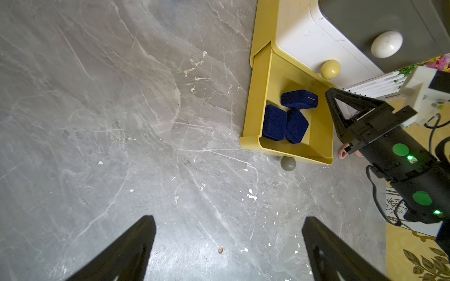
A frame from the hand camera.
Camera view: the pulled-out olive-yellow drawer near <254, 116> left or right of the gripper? Right.
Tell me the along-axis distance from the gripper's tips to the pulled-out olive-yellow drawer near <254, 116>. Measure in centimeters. About 19.2 centimeters.
